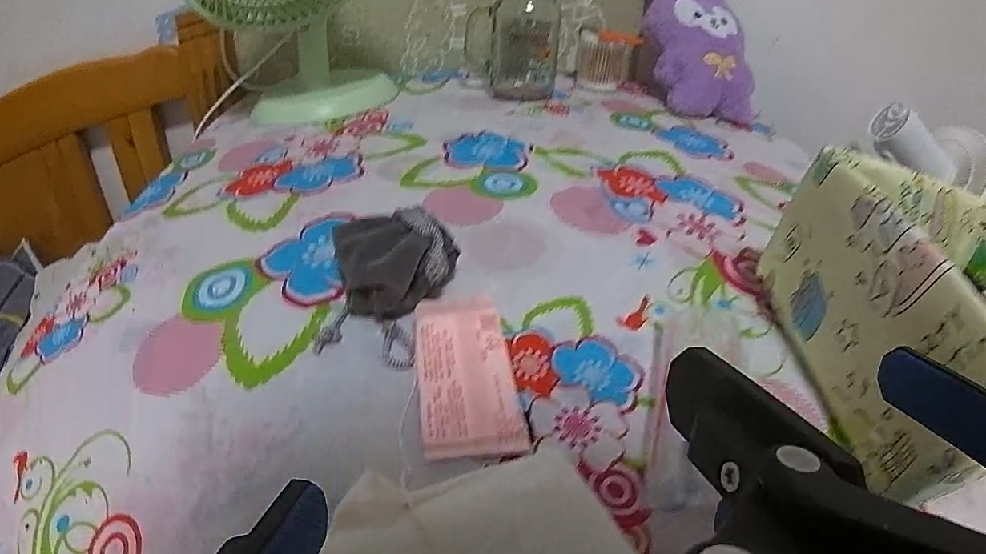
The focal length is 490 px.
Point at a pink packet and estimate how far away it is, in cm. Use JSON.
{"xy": [465, 381], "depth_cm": 19.5}
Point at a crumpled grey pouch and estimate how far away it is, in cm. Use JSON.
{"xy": [393, 261], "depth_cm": 21.5}
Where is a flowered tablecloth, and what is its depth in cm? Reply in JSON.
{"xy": [193, 445], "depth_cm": 17.1}
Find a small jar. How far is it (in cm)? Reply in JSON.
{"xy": [601, 61], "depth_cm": 52.4}
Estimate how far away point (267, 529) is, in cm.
8.6
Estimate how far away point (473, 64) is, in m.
0.576
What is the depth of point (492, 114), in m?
0.456
